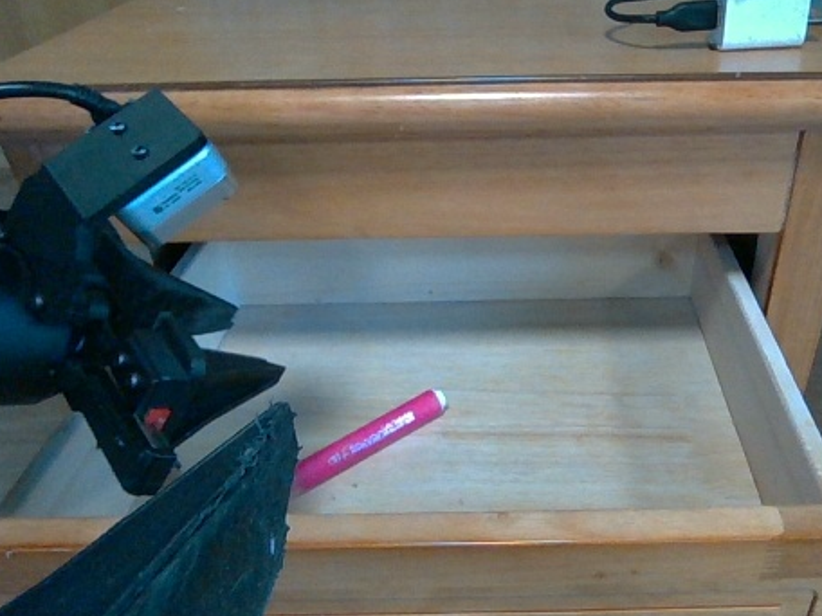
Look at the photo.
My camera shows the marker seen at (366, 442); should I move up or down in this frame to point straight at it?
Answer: down
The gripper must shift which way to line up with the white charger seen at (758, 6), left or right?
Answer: right
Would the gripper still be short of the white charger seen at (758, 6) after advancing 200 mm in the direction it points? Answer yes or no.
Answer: Yes.
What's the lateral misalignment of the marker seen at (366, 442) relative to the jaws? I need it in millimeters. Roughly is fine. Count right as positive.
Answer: -96
